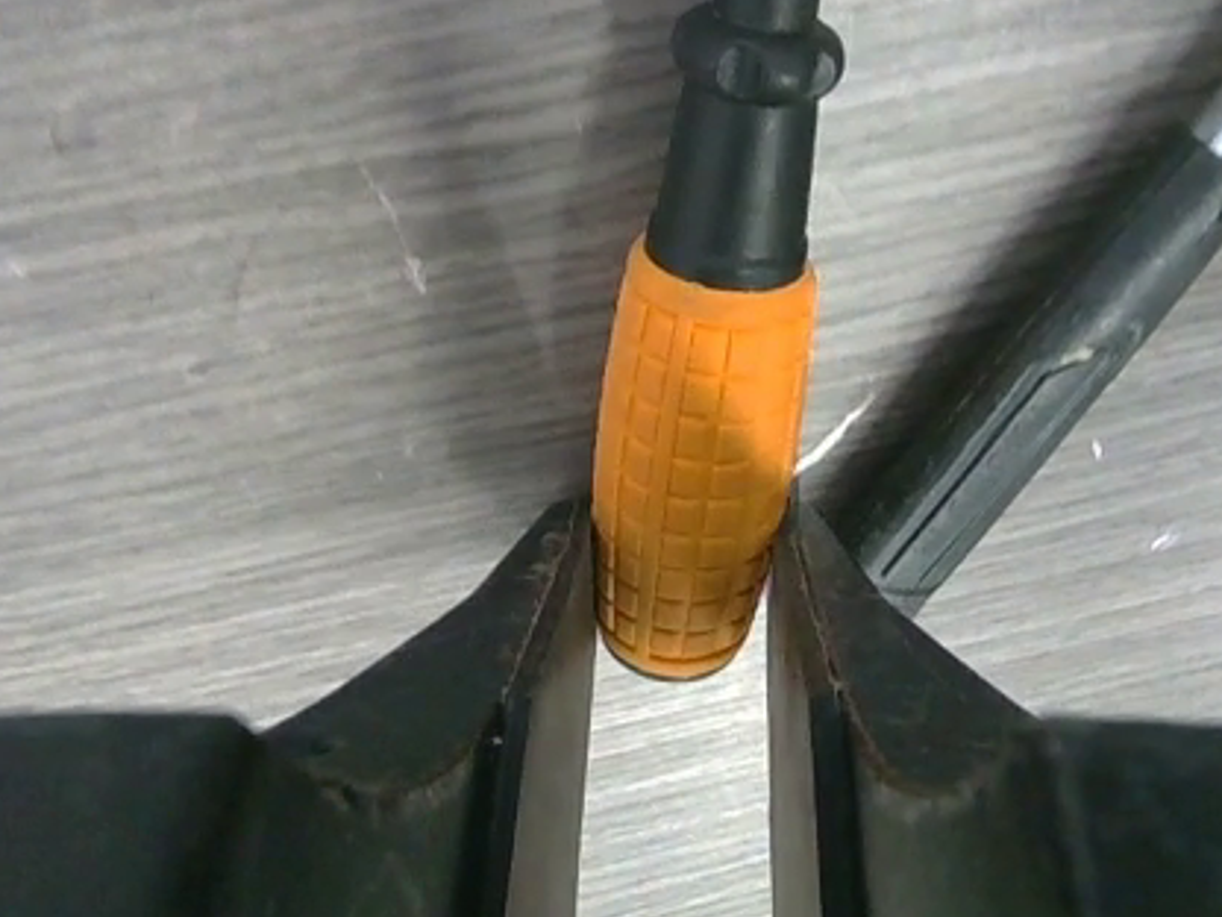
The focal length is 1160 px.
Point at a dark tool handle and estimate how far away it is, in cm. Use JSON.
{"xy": [967, 462], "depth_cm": 14.0}
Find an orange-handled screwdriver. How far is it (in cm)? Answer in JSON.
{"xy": [715, 321], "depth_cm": 11.3}
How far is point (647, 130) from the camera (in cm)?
11.8
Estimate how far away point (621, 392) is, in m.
0.121
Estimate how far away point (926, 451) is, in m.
0.143
